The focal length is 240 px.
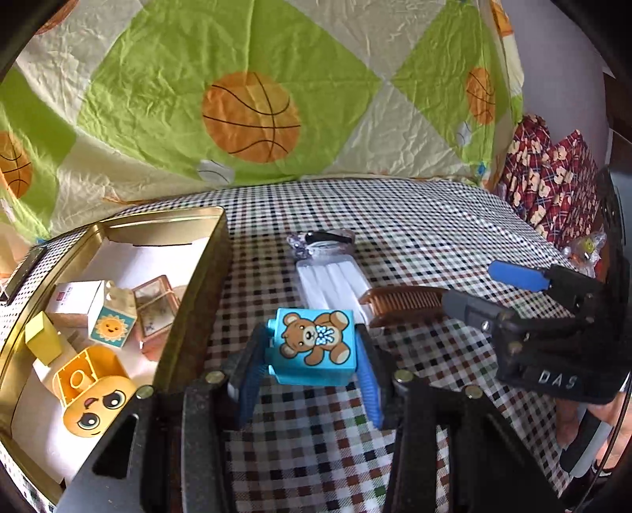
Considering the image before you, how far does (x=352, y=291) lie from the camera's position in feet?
0.61

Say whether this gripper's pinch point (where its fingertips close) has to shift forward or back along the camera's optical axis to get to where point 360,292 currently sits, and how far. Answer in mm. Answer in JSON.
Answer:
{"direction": "forward", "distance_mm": 55}

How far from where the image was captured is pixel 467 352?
16.0cm

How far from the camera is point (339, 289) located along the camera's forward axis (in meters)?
0.19

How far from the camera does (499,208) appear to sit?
42.5 centimetres

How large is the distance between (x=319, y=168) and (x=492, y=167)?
53.5 centimetres

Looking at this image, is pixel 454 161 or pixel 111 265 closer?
pixel 111 265

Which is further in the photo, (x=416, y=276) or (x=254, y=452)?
(x=416, y=276)

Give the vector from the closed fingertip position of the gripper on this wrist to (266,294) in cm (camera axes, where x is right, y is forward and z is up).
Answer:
(-3.7, 7.9, 1.3)

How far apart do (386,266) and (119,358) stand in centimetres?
26.5

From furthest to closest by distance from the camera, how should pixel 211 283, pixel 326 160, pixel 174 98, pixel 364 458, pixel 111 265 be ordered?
pixel 326 160
pixel 174 98
pixel 111 265
pixel 211 283
pixel 364 458

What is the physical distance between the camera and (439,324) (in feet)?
0.60

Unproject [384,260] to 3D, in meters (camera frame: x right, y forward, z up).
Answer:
(0.083, 0.255, 0.010)

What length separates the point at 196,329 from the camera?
0.14 metres

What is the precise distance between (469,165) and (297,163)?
452mm

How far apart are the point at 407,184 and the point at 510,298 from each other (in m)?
0.32

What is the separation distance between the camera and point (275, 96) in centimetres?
30.1

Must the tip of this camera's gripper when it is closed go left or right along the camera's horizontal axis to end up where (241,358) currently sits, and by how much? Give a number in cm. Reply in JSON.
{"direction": "left", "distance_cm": 2.7}

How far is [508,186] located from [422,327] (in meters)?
0.73

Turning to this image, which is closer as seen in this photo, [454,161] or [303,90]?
[303,90]

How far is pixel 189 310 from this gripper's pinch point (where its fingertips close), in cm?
7.4

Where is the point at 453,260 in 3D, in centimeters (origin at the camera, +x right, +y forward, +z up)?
(17.8, 26.0, 1.1)

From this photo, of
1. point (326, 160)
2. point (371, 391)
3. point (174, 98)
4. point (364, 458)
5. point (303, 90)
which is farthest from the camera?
point (326, 160)

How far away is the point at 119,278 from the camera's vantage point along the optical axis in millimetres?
205

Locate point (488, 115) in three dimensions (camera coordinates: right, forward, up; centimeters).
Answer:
(46.4, 39.4, 39.8)

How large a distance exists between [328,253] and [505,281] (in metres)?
0.16

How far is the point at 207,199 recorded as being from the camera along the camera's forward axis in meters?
0.37
